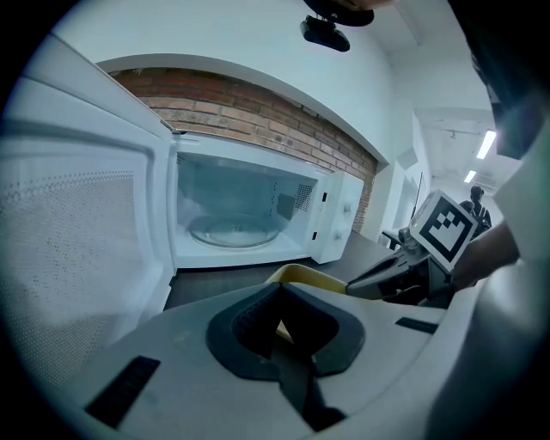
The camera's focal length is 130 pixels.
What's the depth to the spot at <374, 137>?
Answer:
0.765 metres.
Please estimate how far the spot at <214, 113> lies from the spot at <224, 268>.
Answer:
0.621 metres.
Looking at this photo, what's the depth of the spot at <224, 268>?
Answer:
0.257 metres.
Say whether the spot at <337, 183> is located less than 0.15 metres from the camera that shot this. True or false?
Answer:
False.
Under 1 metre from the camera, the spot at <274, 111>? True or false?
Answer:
True.
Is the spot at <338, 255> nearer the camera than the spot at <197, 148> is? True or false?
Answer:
False.
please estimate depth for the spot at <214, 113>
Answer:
0.445 metres.
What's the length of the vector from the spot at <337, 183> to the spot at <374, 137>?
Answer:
0.954 metres.
